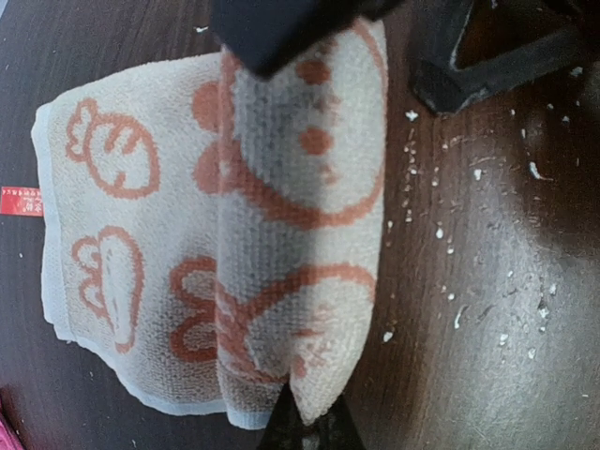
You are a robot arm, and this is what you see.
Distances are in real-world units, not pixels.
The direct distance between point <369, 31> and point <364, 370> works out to 10.3 cm.
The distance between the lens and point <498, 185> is 8.9 cm.
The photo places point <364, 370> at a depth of 10.2 cm.
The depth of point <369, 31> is 6.2 cm.
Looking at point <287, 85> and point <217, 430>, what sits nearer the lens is point <287, 85>.
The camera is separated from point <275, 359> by 7.2 cm.
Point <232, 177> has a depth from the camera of 6.0 cm.
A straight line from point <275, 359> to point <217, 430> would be 8.2 cm long.
